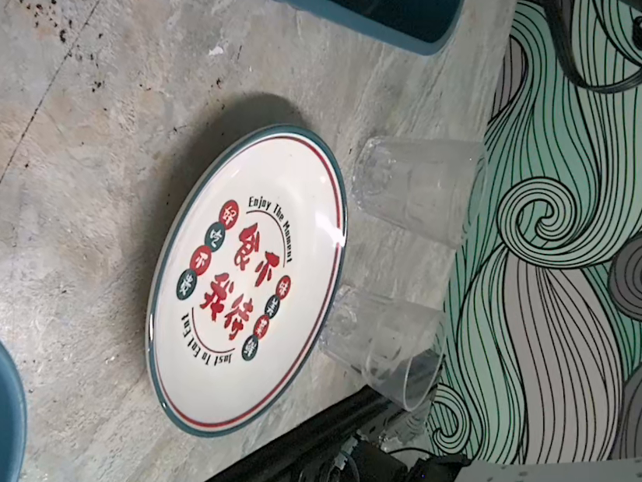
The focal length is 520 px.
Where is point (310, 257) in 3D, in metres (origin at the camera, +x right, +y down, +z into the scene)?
(-0.011, 0.011, 0.412)

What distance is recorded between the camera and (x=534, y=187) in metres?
0.784

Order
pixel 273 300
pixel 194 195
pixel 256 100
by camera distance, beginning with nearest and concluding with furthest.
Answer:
pixel 194 195
pixel 256 100
pixel 273 300

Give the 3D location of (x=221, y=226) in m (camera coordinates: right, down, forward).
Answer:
(-0.065, -0.008, 0.323)

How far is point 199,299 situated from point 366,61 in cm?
23.1

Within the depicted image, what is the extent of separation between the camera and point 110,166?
0.248m

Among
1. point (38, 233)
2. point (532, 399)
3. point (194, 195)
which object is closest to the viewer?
point (38, 233)

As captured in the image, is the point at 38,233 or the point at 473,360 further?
the point at 473,360

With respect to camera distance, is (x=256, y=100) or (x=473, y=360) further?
(x=473, y=360)

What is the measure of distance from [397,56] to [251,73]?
198 mm

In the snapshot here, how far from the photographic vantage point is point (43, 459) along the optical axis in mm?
263

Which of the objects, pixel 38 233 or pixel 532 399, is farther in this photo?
pixel 532 399

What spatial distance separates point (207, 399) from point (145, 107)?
184 mm

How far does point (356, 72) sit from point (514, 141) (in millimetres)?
445

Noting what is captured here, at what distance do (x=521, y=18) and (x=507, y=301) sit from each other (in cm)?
37.9

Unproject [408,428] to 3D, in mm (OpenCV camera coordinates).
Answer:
(112, 239, 755)

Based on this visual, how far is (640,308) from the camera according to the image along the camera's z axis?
0.735 meters

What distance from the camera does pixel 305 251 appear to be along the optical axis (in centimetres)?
40.7

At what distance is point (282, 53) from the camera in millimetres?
338

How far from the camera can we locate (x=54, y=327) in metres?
0.246

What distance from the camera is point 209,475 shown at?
397 mm

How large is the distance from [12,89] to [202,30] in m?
0.110

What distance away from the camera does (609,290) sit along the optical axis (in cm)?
75.0
